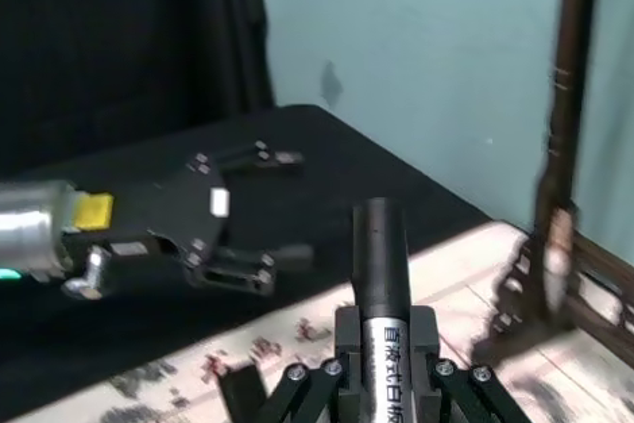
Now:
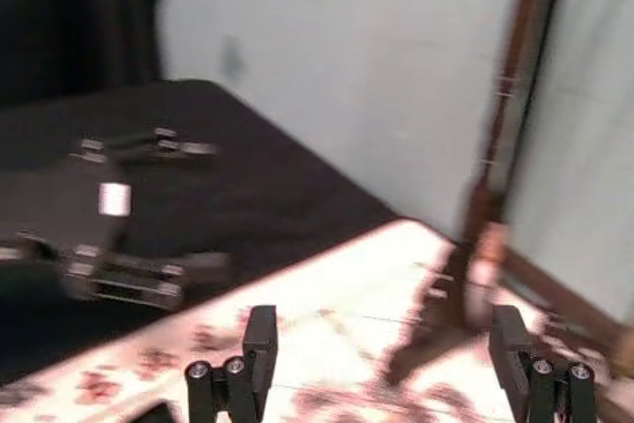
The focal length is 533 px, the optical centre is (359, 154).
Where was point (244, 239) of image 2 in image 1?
[339, 244]
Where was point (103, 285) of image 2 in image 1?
[213, 274]
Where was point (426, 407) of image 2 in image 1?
hidden
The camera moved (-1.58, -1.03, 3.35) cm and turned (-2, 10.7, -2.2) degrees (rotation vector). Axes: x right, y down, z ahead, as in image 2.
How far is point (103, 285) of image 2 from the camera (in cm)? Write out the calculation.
Match in image 1: (213, 274)
Lens distortion: small
With the camera's turn undone = (213, 274) rotated by (2, -10.7, 2.2) degrees = (96, 255)
Shift in y = 255 - 285 = -30 px
Pixels from centre = 255 - 154 = 101 px
Depth = (focal length * move down - pixels from centre * move ahead) / shift = (533 * (-1.03) - 101 * 3.35) / (-30) = (-548.99 - 338.35) / (-30) = -887.34 / (-30) = 29.6 cm
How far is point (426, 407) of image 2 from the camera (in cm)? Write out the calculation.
Match in image 1: hidden, so can't triangulate
Estimated depth ≈ 33.5 cm
